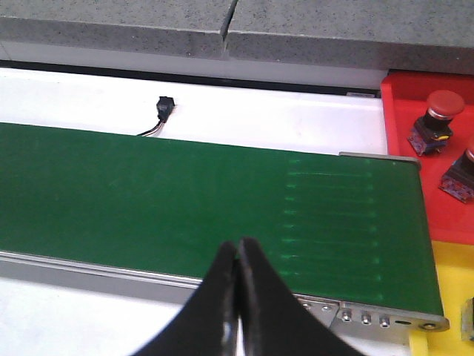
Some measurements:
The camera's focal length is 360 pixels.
- How far are the gripper fingertips from the yellow tray @ [452, 297]? Reply in plain English.
- 31.7 cm from the fingertips.
- Q: lateral offset of the red tray @ [400, 148] from the end effector's fingertips. Reply in plain English.
- Roughly 20.0 cm to the right for the red tray @ [400, 148].
- would 72 cm of forward travel leave the gripper short of the red tray @ [400, 148]
Write 1 for yes and 0 for no.
- 0
